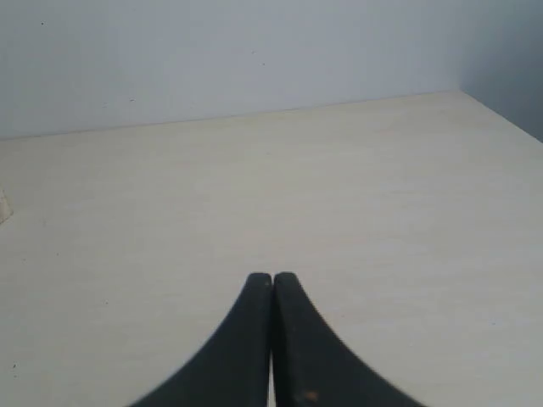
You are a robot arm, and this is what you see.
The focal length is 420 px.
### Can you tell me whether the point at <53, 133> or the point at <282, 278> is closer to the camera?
The point at <282, 278>

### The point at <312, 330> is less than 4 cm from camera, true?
No

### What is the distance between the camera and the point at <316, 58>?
61.9 cm

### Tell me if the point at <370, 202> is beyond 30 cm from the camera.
Yes

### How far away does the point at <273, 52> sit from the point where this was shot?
60.5 cm

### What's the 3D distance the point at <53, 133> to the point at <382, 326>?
55.8 cm

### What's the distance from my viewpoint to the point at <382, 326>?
31.7 cm

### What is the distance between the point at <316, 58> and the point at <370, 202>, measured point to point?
27.1 cm

